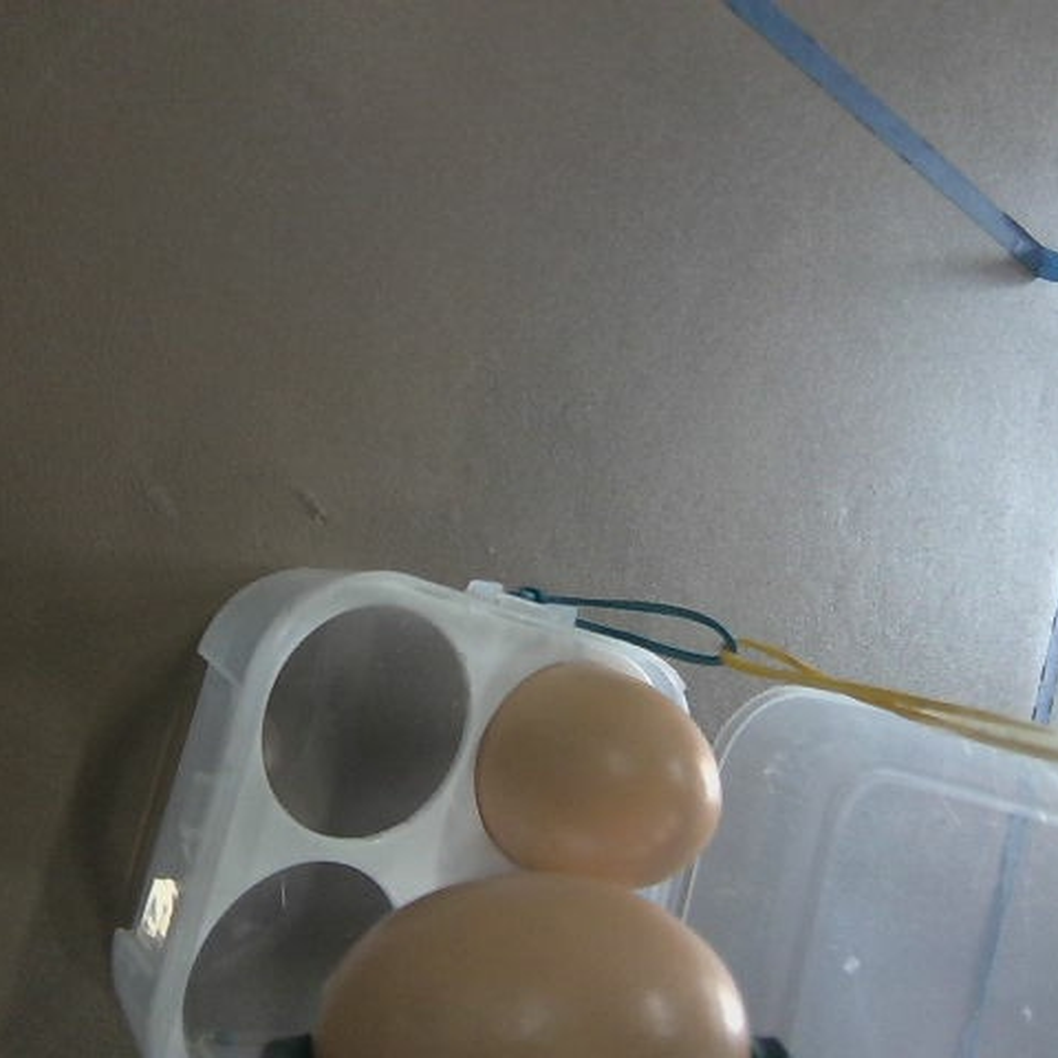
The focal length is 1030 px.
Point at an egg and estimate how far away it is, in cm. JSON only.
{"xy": [594, 770], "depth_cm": 18.7}
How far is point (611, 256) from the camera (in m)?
0.250
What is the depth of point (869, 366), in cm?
30.4
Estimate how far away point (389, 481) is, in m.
0.220
